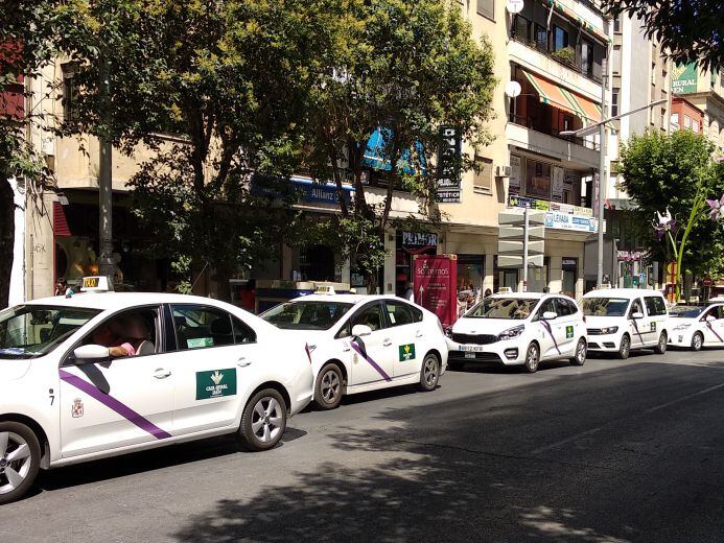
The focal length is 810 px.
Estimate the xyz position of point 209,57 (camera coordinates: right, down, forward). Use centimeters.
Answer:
(-242, -340, 1305)

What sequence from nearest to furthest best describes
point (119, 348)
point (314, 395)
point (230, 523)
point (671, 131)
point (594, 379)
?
point (230, 523)
point (119, 348)
point (314, 395)
point (594, 379)
point (671, 131)

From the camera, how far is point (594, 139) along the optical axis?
125ft

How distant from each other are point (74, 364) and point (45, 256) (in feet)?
33.4

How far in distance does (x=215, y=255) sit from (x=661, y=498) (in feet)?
29.3

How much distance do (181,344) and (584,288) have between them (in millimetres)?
34316

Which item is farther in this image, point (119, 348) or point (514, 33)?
point (514, 33)

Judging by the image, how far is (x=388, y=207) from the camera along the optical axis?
17.9 meters

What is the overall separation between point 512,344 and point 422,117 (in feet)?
16.3

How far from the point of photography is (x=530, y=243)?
21.5 m

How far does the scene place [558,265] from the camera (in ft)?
119

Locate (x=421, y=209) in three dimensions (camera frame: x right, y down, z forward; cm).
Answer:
(138, -144, 1879)

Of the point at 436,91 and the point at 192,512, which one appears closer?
the point at 192,512

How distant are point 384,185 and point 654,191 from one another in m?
17.0

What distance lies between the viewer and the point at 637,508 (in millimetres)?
6322

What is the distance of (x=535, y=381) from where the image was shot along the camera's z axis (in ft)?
48.7

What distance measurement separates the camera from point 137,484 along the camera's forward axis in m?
6.95

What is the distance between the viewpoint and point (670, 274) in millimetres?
45226

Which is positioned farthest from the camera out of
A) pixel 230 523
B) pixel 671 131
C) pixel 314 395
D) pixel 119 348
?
pixel 671 131

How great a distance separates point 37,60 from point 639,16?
24.5 feet

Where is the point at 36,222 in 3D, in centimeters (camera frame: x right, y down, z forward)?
(-619, -92, 1575)

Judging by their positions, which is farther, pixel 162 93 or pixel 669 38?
pixel 162 93

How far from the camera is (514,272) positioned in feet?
109
